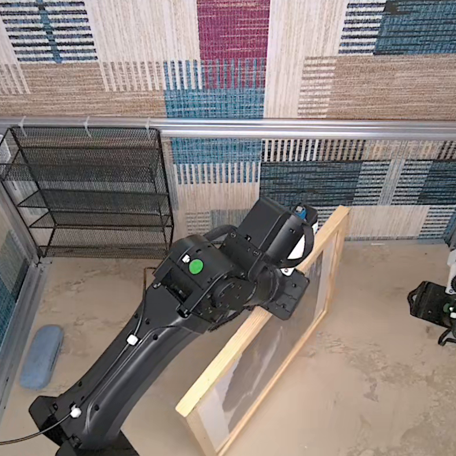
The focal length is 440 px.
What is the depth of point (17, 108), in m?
0.94
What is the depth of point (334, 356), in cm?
101.2
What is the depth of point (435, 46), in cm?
86.3
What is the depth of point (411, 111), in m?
0.98
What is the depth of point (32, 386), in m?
0.95
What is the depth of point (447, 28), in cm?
83.9
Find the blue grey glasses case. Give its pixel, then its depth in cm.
(42, 355), 98.3 cm
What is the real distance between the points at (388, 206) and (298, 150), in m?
0.32
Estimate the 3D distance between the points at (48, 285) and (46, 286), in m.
0.007
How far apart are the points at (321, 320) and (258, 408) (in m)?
0.25
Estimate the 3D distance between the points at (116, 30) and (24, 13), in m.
0.16
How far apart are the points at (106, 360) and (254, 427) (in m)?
0.54
